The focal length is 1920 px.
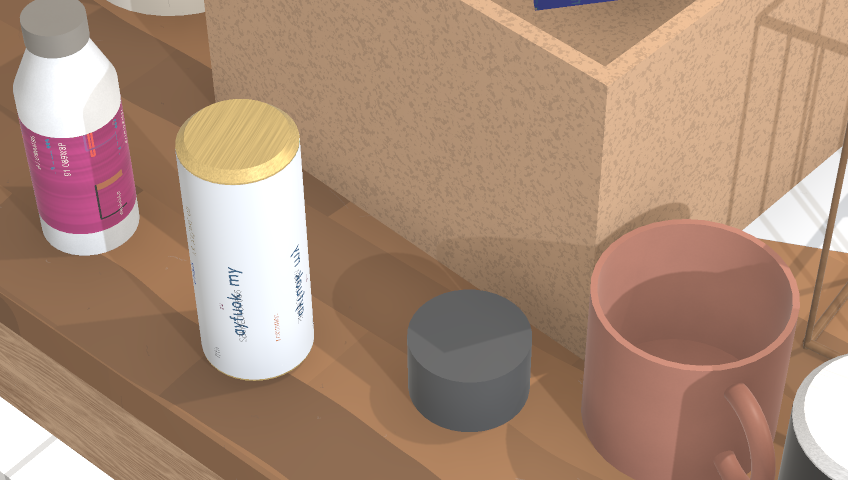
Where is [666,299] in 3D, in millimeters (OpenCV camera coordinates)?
(112, 27, 885)

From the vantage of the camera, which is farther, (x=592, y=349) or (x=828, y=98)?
(x=828, y=98)

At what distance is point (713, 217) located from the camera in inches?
36.45

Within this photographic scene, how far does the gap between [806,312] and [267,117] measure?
283 mm

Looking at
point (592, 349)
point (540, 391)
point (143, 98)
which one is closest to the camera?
point (592, 349)

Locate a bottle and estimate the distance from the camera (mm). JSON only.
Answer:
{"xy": [74, 132], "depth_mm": 895}

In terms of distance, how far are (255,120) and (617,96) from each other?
155 millimetres

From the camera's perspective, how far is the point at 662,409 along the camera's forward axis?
0.81 m

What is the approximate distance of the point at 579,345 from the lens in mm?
897

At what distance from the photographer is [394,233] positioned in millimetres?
961

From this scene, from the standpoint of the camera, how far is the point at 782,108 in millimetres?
921

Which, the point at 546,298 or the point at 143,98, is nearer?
the point at 546,298

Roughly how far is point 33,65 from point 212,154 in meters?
0.13

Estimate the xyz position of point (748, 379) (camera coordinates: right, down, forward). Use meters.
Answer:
(0.135, 0.058, 0.800)

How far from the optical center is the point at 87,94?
34.96 inches

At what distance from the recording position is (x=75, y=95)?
885mm

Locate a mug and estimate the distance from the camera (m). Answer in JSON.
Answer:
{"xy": [688, 320], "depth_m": 0.894}

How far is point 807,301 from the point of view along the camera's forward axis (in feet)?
3.04

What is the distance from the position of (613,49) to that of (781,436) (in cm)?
27.6
